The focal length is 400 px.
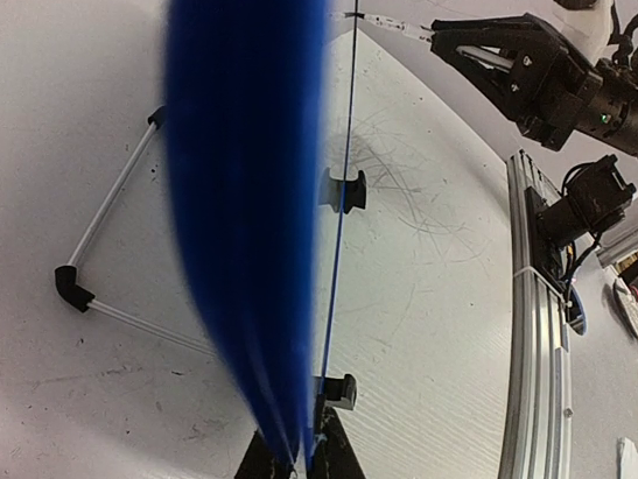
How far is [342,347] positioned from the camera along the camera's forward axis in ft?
0.830

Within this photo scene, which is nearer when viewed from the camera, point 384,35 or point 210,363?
point 210,363

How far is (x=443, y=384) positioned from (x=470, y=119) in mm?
499

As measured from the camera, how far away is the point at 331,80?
0.430m

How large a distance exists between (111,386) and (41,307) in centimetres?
5.2

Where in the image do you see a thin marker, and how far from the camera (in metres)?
(388,25), 0.236 metres

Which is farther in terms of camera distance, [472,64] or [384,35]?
[384,35]

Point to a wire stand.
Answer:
(74, 290)

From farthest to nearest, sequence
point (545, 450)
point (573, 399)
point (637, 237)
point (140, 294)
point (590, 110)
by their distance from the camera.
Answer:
point (637, 237) > point (573, 399) > point (545, 450) > point (590, 110) > point (140, 294)

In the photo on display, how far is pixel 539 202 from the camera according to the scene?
0.561 meters

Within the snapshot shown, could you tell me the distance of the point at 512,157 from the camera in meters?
0.645

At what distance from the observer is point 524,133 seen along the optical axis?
0.781ft

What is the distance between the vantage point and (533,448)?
0.950 feet

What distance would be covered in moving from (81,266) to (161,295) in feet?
0.154

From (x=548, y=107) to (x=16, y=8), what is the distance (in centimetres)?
42.3

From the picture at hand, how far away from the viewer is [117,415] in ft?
0.518

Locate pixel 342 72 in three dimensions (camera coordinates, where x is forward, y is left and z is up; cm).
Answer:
(45.6, -3.0, 20.3)

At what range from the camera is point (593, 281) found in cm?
62.5

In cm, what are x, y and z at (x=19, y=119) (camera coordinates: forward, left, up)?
(19.5, 19.1, 7.5)
